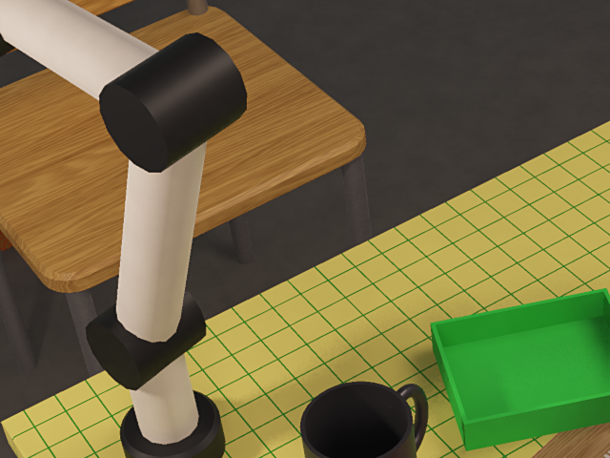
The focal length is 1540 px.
| distance from camera to the mug at (364,422) (cm) | 111 |
| the point at (181,419) observed depth (cm) | 114 |
| 3D distance between the mug at (364,422) and the tray at (527,368) (cm) | 17 |
| the tray at (527,368) depth (from camera) (cm) | 121 |
| farther object (the point at (426,200) | the point at (514,396)) | point at (426,200) |
